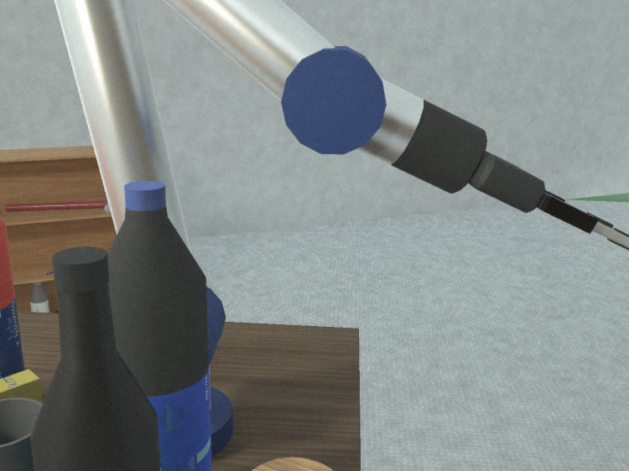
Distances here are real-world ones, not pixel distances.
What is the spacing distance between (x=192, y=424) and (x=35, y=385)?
21.2 centimetres

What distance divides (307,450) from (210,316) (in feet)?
0.584

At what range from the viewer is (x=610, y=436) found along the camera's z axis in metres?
2.097

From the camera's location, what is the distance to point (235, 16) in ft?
1.716

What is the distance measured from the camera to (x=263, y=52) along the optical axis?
52.9 centimetres

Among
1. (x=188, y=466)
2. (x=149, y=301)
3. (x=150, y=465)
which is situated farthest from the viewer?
(x=188, y=466)

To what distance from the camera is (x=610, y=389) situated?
2374 mm

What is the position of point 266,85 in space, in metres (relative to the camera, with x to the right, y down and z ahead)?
(-0.041, -0.128, 0.554)

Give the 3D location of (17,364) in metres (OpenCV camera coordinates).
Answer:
(-0.307, 0.133, 0.670)

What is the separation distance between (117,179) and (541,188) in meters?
0.372

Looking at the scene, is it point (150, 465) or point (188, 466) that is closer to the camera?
point (150, 465)

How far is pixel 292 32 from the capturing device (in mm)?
529

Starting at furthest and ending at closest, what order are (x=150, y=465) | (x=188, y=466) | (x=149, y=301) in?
1. (x=188, y=466)
2. (x=149, y=301)
3. (x=150, y=465)

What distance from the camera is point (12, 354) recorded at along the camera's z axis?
0.662 meters

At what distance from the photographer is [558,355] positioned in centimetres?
260.8

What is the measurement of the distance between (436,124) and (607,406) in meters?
2.073

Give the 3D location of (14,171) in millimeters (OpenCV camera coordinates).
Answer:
(-1002, -214, 2175)

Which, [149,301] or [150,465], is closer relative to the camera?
[150,465]

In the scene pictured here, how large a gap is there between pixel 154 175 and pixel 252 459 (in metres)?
0.308

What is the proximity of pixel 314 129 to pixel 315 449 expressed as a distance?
354mm

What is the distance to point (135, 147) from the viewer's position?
0.579 metres

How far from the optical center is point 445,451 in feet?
6.566
